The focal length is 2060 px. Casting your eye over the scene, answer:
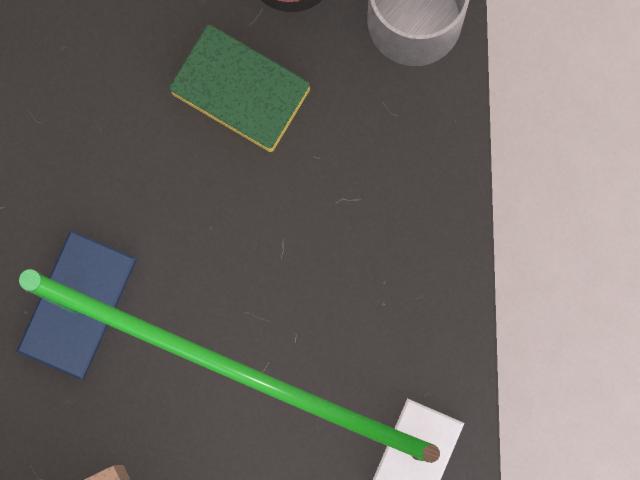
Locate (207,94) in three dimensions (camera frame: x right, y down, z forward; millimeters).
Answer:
(-92, -119, 1689)

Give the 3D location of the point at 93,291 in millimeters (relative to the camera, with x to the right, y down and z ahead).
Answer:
(-185, 42, 1684)

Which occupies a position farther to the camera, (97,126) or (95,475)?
(97,126)

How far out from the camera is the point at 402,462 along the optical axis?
1.667 meters

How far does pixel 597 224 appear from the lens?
103.26 inches

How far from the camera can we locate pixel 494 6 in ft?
8.703

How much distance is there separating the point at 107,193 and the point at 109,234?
0.034 metres

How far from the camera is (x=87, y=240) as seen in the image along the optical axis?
5.538 ft

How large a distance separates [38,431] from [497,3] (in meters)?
1.165

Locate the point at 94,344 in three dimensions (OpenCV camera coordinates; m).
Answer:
(-0.184, 0.085, 1.679)

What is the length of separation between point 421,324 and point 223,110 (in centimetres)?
24.0

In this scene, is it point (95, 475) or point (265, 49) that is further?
point (265, 49)

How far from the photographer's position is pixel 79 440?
66.40 inches

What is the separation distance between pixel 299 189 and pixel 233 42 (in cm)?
13.3

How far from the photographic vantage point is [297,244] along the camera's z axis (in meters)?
1.701

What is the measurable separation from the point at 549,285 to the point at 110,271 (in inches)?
40.95

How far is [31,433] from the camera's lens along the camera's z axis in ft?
5.537

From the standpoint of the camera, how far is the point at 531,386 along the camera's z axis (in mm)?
2603

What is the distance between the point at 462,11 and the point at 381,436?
0.351m

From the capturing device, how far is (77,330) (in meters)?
1.681
